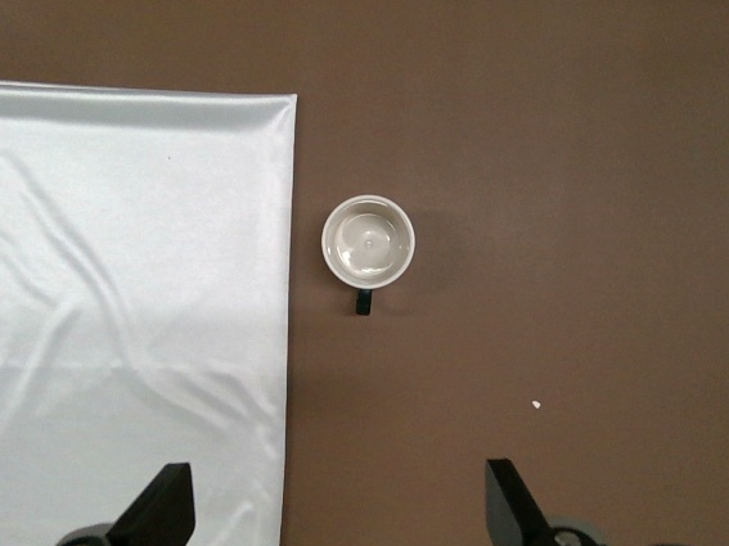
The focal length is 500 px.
Query: From where this photo was taken, how far away is the surface at (x=253, y=176)?
Result: About 59.0 centimetres.
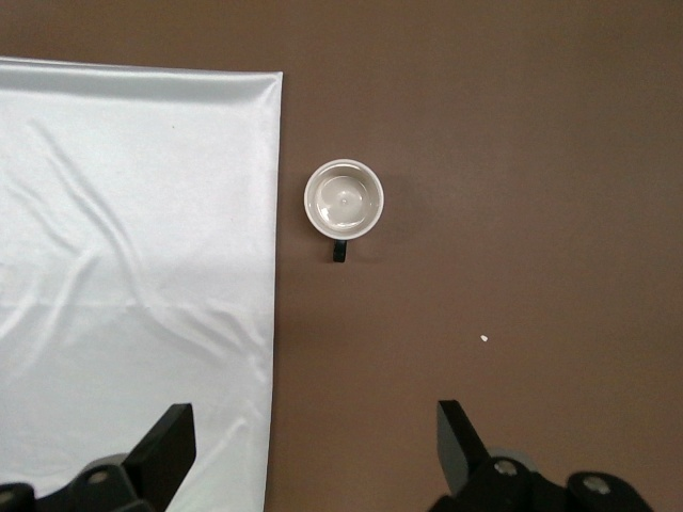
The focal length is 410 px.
Query: From where this photo was taken, how far away is the surface at (x=546, y=376)?
Result: About 59.3 centimetres.
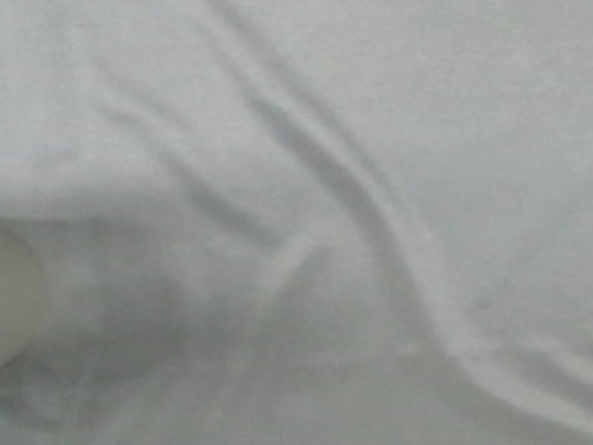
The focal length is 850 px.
Query: From where this photo was taken, how far away is the surface at (x=114, y=328)?
Result: About 52.8 centimetres.
